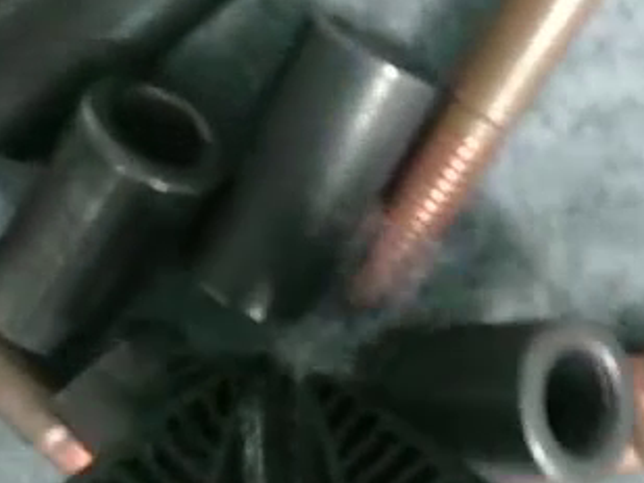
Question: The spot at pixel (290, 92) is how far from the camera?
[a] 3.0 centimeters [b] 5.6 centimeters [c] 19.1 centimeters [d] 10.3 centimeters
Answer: [d]

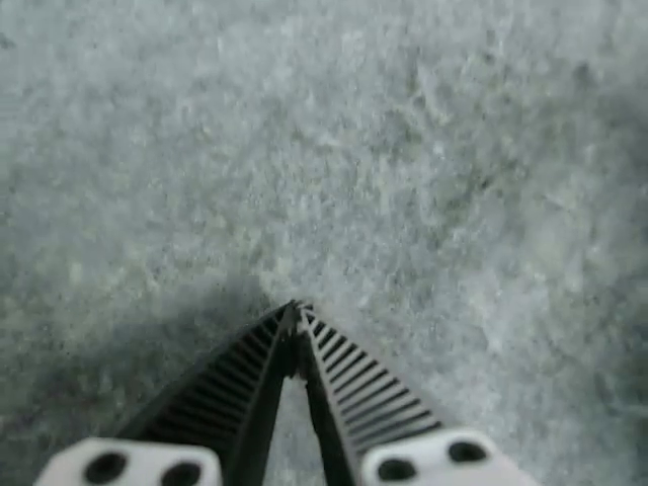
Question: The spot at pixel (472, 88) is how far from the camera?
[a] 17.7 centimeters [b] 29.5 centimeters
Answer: [a]

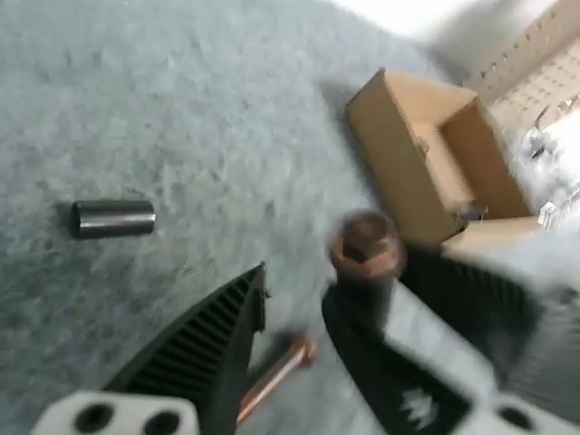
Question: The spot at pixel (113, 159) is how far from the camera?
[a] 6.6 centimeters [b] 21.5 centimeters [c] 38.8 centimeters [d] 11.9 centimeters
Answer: [b]

